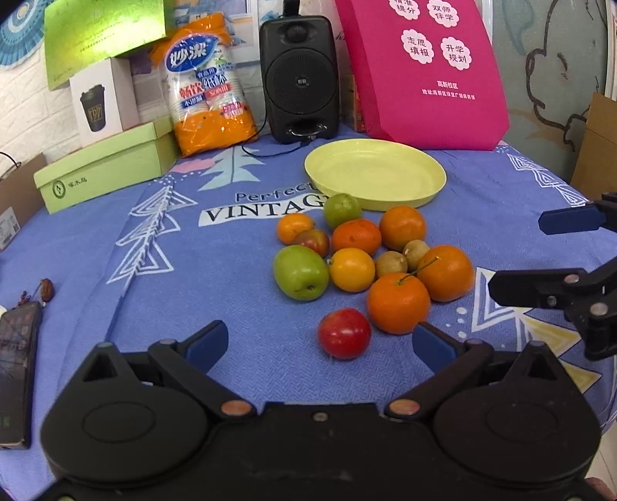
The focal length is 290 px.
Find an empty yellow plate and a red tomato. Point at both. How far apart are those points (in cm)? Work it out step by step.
Empty yellow plate: at (375, 173), depth ≈ 37.7 cm
Red tomato: at (344, 333), depth ≈ 16.1 cm
Offset across the image ≈ 16.8 cm
Depth offset = 37.7 − 16.1 = 21.6 cm
Distance = √(offset across the image² + depth offset²) = √(16.8² + 21.6²) = 27.4 cm
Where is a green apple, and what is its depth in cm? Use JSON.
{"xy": [301, 272], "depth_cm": 20.3}
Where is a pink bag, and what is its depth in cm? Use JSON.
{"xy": [424, 69], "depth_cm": 39.0}
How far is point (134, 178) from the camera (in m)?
0.396
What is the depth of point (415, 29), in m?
0.372
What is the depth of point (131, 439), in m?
0.041
